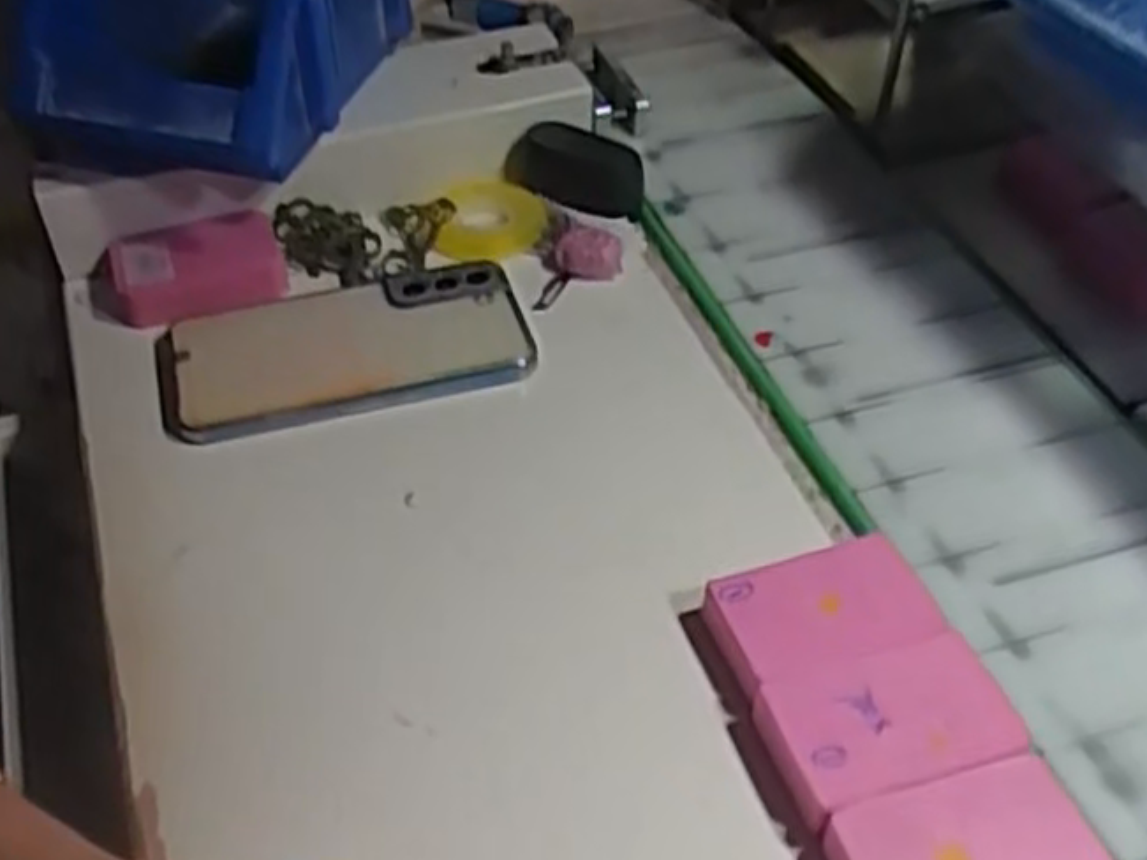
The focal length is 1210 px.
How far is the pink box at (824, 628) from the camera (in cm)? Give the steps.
Edges: (717, 647), (917, 575)
True size across the line of sight ≈ 6.9 cm
Apparent size = √((917 - 717)² + (647 - 575)²) = 213 px
Depth = focal length × true size / apparent size = 1210 × 6.9 / 213 = 39.2 cm
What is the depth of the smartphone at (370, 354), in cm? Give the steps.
Edges: (157, 390), (525, 316)
True size across the line of sight ≈ 15.6 cm
Apparent size = √((525 - 157)² + (390 - 316)²) = 375 px
Depth = focal length × true size / apparent size = 1210 × 15.6 / 375 = 50.3 cm
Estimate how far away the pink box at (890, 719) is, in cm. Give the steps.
Edges: (774, 765), (994, 679)
True size across the line of sight ≈ 7.1 cm
Apparent size = √((994 - 774)² + (765 - 679)²) = 236 px
Depth = focal length × true size / apparent size = 1210 × 7.1 / 236 = 36.4 cm
